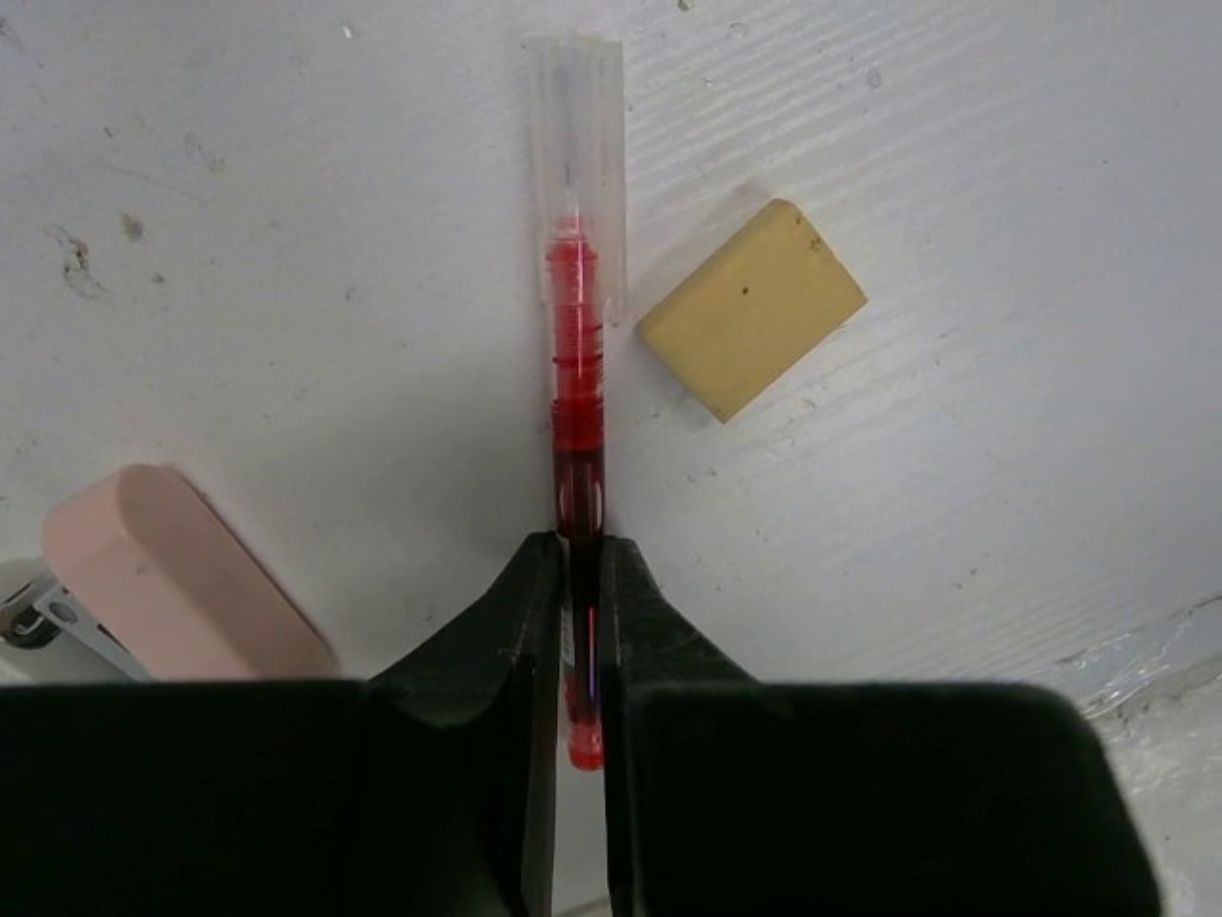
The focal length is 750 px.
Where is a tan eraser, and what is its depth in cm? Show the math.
Location: (774, 291)
Opposite edges: (680, 377), (826, 244)
Span in the image = √((826 − 680)² + (377 − 244)²) = 197 px
Physical span ≈ 3.1 cm
Depth = focal length × physical span / span in the image = 750 × 3.1 / 197 = 11.8 cm
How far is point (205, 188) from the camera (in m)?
0.121
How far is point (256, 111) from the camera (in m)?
0.117
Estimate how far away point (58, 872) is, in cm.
3.0
